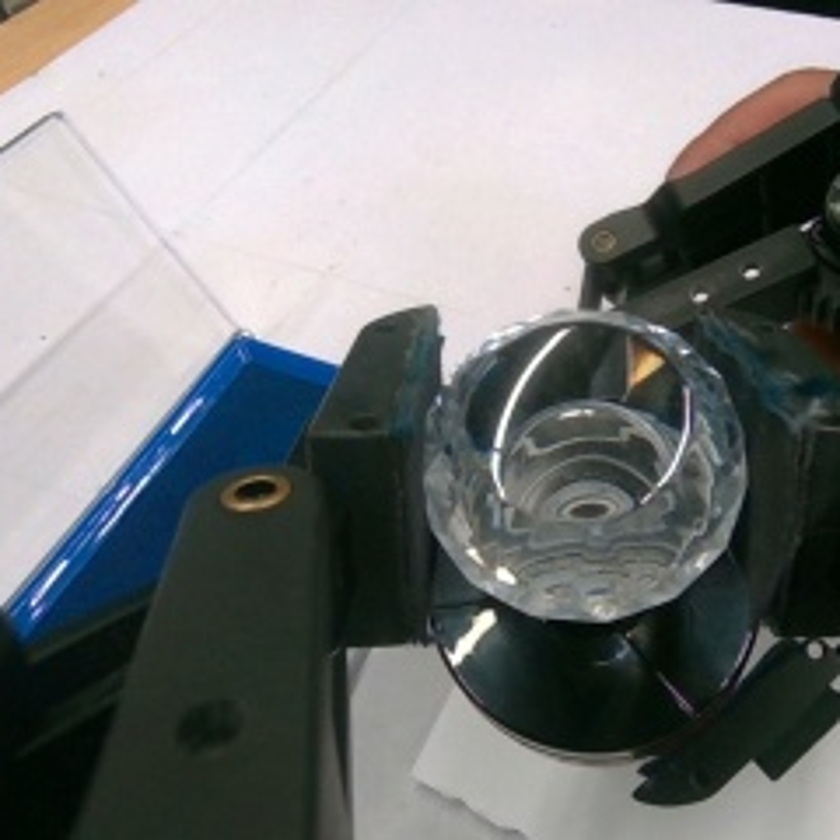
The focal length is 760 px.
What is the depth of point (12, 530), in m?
0.233
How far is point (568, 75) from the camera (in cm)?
39.1
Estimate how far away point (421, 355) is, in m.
0.097
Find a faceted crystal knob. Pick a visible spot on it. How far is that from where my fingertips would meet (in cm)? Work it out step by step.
Where the fingertips would meet: at (562, 387), depth ~ 10.8 cm
Faceted crystal knob: at (582, 428), depth ~ 9.2 cm
Ahead = object depth - fingertip depth = 9.2 - 10.8 = -1.6 cm
Right of the fingertips ~ 0.2 cm
Down from the fingertips ~ 0.6 cm
Straight-line distance = sqrt(ahead**2 + right**2 + down**2) = sqrt((-1.6)**2 + 0.2**2 + 0.6**2) = 1.7 cm
